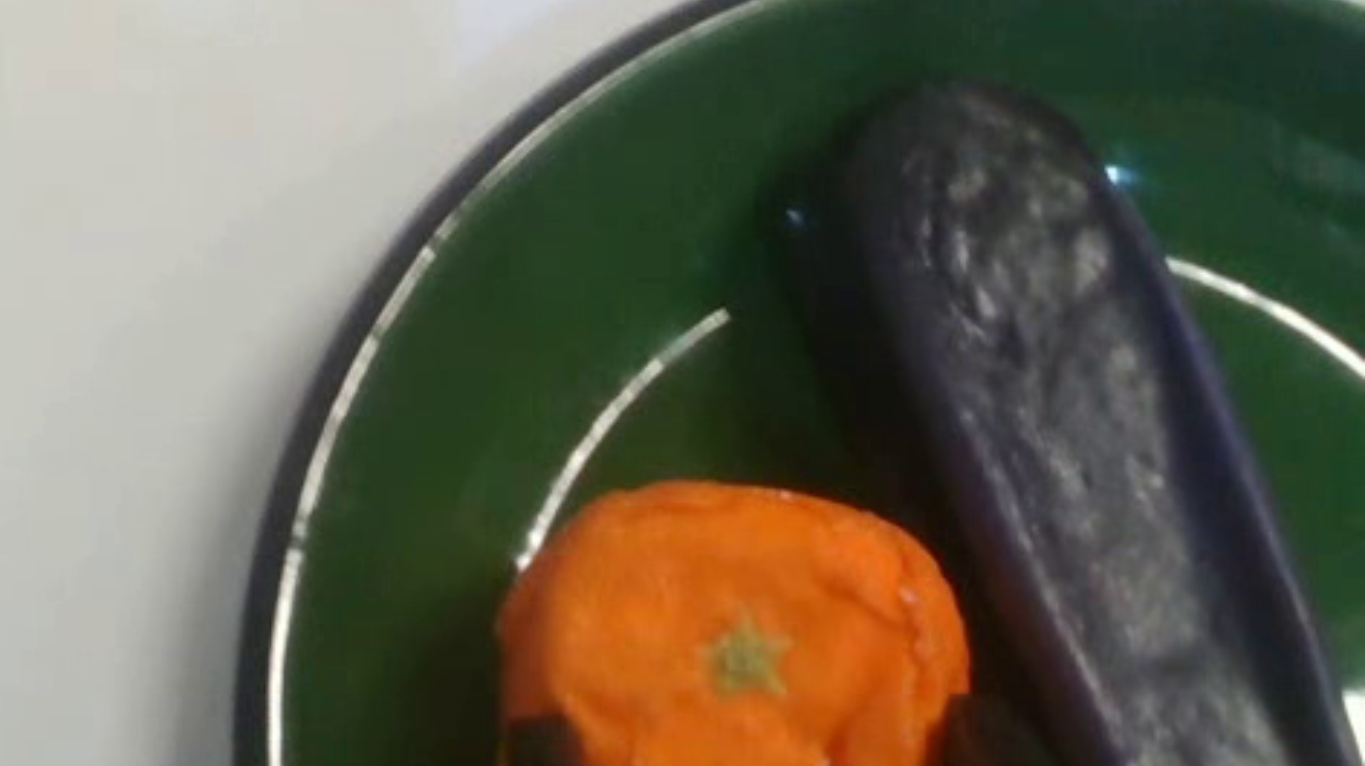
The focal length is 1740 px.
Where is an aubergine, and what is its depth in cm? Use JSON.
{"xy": [1048, 356], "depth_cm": 23.0}
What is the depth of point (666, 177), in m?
0.256
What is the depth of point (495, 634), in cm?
25.1
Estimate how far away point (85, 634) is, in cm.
25.3
